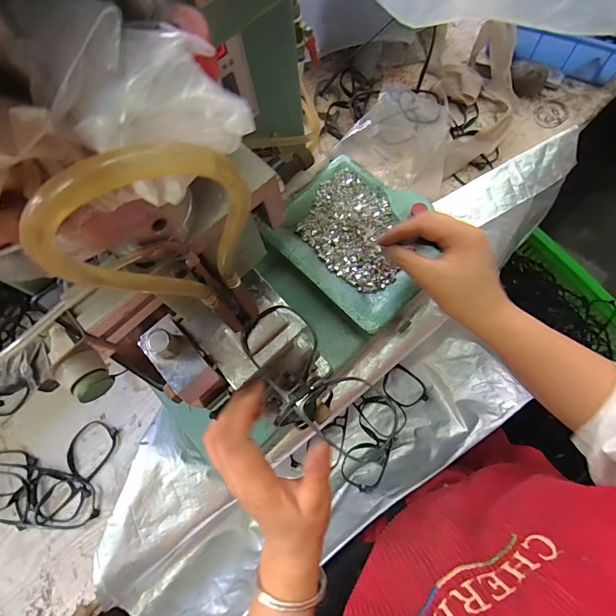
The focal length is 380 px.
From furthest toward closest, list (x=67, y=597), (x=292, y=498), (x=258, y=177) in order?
(x=67, y=597) → (x=292, y=498) → (x=258, y=177)

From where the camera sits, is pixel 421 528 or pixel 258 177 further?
pixel 421 528

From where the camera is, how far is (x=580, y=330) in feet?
2.794

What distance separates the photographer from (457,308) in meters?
0.338

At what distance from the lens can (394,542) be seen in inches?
11.99

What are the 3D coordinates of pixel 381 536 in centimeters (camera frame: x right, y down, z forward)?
(6.2, 19.3, 31.8)

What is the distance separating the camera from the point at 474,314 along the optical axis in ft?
1.097

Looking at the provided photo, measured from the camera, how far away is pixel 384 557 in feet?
0.976

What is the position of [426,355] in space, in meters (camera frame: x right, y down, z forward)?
(0.176, 0.071, 0.557)

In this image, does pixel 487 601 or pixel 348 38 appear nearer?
pixel 487 601

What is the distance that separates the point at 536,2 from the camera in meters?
0.407

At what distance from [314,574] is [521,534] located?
6.15 inches

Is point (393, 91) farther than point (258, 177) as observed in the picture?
Yes

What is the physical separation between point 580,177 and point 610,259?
1.231 ft

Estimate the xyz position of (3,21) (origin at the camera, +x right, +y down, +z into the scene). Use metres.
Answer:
(-0.082, -0.077, 0.102)

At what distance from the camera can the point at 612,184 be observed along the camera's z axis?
1282 mm

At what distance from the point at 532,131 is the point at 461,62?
0.520 feet

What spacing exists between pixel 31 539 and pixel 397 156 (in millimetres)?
661

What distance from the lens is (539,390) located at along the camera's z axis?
35.0 centimetres

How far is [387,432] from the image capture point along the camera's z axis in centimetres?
51.7

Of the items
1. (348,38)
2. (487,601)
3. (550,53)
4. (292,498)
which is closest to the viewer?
(487,601)

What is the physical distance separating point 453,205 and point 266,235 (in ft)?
0.804

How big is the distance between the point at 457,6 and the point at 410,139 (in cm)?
15.4
